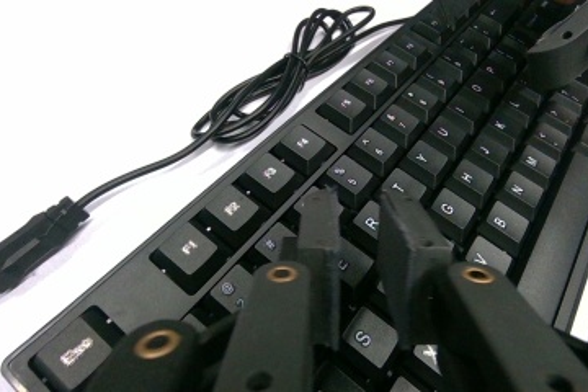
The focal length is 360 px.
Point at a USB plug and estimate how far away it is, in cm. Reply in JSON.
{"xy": [10, 258], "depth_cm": 11.4}
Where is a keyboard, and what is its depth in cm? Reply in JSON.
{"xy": [433, 126], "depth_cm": 15.2}
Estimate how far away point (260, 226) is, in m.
0.12
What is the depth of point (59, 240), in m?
0.12
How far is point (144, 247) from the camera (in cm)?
11.2
